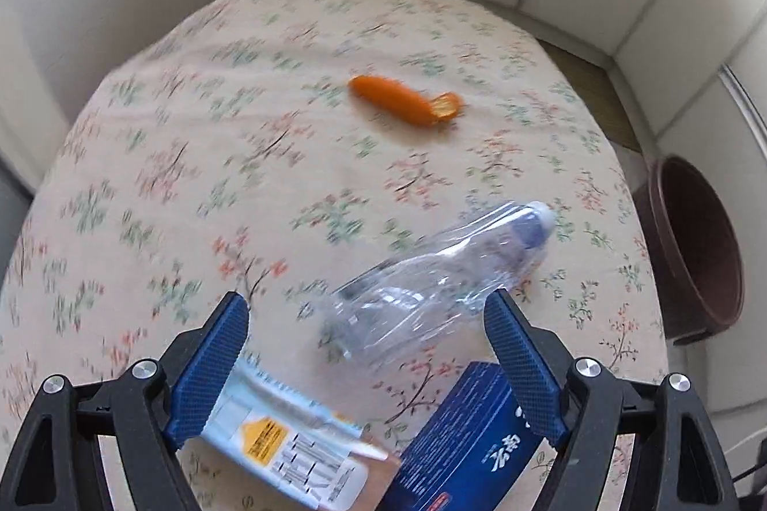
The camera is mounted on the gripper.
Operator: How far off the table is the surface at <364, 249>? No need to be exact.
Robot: It's 0 centimetres up.
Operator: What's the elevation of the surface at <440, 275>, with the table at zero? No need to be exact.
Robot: It's 4 centimetres up.
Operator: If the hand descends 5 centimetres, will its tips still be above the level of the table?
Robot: yes
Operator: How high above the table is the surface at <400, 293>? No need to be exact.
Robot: It's 4 centimetres up.
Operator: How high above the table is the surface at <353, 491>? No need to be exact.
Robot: Its height is 3 centimetres.
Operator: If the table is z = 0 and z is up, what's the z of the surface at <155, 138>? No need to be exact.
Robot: It's 0 centimetres up.
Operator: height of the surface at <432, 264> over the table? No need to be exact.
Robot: It's 4 centimetres up.
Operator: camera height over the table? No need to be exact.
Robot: The camera is at 23 centimetres.
